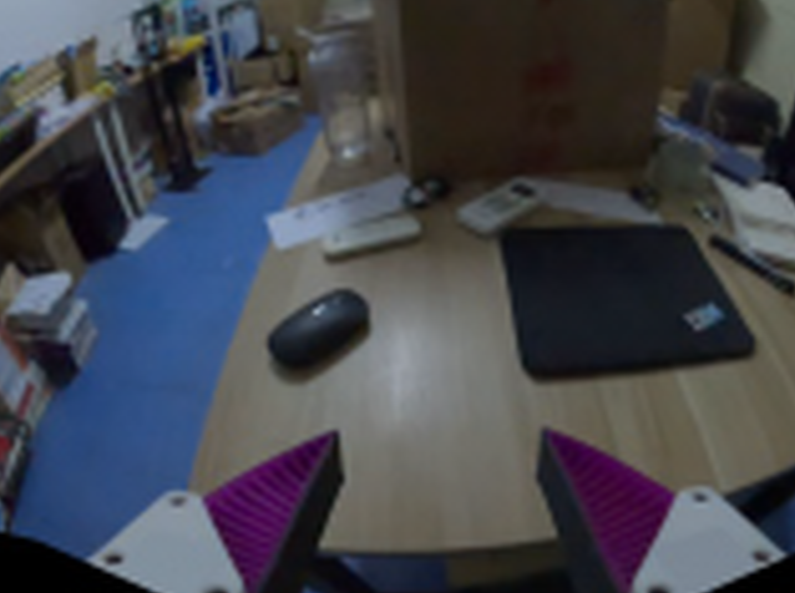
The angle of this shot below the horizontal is 42 deg.
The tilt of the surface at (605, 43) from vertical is 1 deg.
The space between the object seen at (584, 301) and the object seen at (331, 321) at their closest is 0.136 metres.
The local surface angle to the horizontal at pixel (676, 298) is 0 deg.
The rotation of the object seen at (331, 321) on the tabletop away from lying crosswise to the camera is 45 deg.
